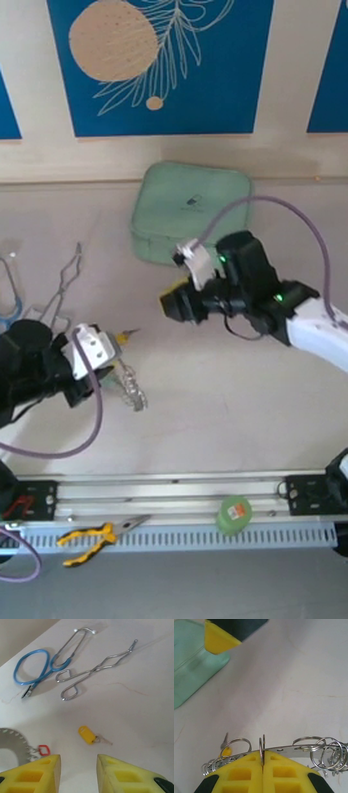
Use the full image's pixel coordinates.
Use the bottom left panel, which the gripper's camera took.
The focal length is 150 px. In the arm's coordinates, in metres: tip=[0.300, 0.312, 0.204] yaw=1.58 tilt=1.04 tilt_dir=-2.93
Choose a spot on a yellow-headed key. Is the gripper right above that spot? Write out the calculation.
Yellow-headed key: pixel (87, 734)
Where the gripper would land: (113, 784)
Offset right in the image ≈ -0.042 m
Offset up in the image ≈ 0.091 m
Image right, in the arm's axes = (cos(yaw), sin(yaw)) = (cos(1.58), sin(1.58)) = (-0.009, 1.000)
Image up, in the arm's axes = (-sin(yaw), cos(yaw)) = (-1.000, -0.009)
Move = offset right * image right + offset up * image up = -0.042 * (-0.009, 1.000) + 0.091 * (-1.000, -0.009) = (-0.091, -0.043) m
Target = tip + move = (0.300, 0.312) + (-0.091, -0.043) = (0.209, 0.269) m
Distance to move = sqrt((-0.091)^2 + (-0.043)^2) = 0.101 m
Lined up (within 0.02 m)? 0.101 >= 0.02, so no
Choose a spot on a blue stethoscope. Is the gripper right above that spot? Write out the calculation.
Blue stethoscope: pixel (54, 664)
Where the gripper would land: (113, 784)
Offset right in the image ≈ -0.140 m
Offset up in the image ≈ 0.331 m
Image right, in the arm's axes = (cos(yaw), sin(yaw)) = (cos(1.58), sin(1.58)) = (-0.009, 1.000)
Image up, in the arm's axes = (-sin(yaw), cos(yaw)) = (-1.000, -0.009)
Move = offset right * image right + offset up * image up = -0.140 * (-0.009, 1.000) + 0.331 * (-1.000, -0.009) = (-0.330, -0.143) m
Target = tip + move = (0.300, 0.312) + (-0.330, -0.143) = (-0.030, 0.169) m
Distance to move = sqrt((-0.330)^2 + (-0.143)^2) = 0.360 m
Lined up (within 0.02 m)? 0.360 >= 0.02, so no
